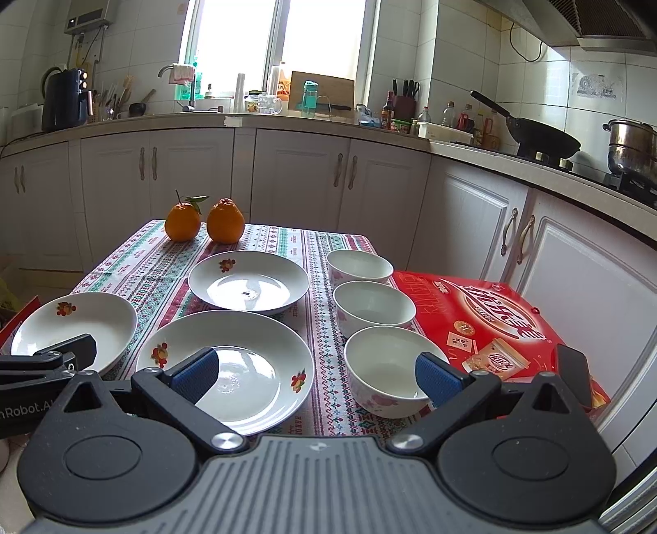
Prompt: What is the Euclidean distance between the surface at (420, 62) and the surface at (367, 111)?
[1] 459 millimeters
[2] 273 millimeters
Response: 1

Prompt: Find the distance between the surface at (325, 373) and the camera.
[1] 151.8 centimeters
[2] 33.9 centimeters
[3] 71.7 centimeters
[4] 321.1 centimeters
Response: 2

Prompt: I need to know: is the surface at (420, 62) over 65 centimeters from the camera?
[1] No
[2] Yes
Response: 2

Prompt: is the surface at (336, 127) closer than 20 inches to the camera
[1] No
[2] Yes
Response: 1

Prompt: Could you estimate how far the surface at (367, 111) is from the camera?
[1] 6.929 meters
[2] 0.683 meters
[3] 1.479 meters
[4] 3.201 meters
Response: 3

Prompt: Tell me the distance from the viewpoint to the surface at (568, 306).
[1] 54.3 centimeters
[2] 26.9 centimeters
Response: 1

